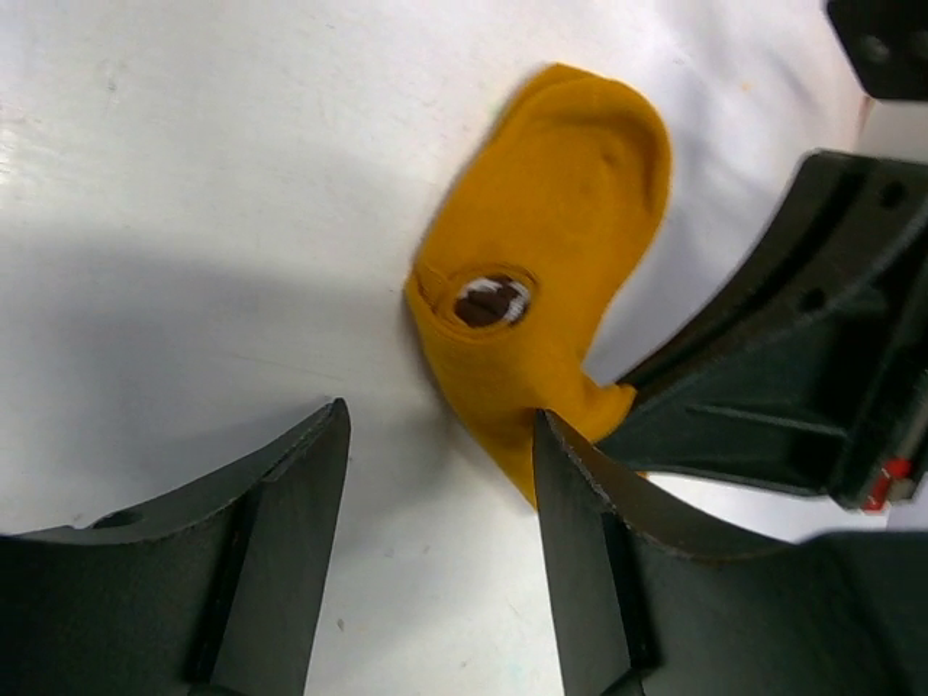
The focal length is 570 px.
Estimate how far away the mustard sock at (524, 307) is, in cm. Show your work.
True size ≈ 13.0 cm
Edge pixels: (499, 464), (565, 66)
Apparent size = √((565 - 499)² + (464 - 66)²) = 403 px
Depth = focal length · true size / apparent size = 570 · 13.0 / 403 = 18.4 cm
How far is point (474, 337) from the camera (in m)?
0.153
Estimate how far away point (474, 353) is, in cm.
15.3
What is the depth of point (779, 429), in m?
0.185
